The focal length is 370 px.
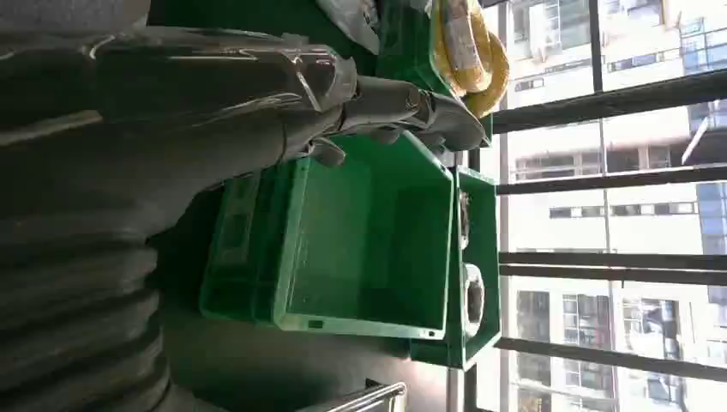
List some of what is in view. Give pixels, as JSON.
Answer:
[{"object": "empty green crate", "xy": [369, 241]}]

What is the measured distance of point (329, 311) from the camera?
56.4cm

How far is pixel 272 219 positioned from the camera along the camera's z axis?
0.351 meters
